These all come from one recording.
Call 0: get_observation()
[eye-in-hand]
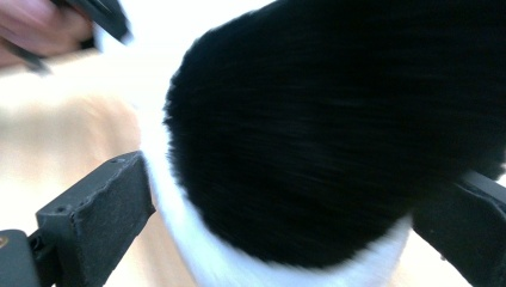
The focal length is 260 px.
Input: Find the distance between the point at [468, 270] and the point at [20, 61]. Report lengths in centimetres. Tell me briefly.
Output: Around 31.1 centimetres.
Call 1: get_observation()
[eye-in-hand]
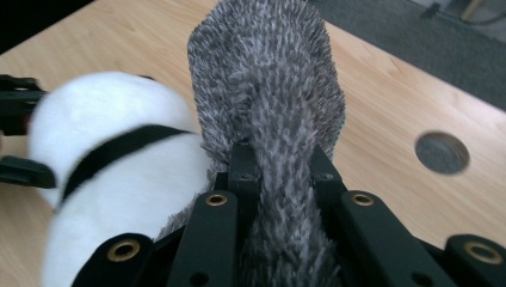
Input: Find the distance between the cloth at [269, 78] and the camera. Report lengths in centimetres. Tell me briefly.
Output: Roughly 10.1 centimetres from the viewpoint.
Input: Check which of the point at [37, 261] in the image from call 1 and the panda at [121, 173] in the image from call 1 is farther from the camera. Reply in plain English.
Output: The point at [37, 261] in the image from call 1, I'd say.
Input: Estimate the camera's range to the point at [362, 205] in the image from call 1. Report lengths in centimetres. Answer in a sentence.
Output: The camera is 6.9 centimetres from the point at [362, 205] in the image from call 1.
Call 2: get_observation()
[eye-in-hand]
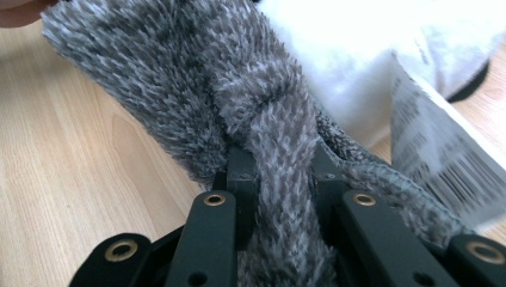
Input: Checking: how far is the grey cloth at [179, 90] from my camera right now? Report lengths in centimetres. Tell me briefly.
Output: Estimated at 9.2 centimetres.
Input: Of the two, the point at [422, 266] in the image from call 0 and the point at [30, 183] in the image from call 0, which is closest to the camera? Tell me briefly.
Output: Closer: the point at [422, 266] in the image from call 0
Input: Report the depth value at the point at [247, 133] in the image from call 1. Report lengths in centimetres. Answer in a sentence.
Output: The camera is 9.6 centimetres from the point at [247, 133] in the image from call 1.
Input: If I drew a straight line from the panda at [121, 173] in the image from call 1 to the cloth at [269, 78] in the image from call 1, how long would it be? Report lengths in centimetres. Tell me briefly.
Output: About 11.3 centimetres.
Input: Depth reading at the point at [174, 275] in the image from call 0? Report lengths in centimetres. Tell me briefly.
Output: 18.9 centimetres from the camera.
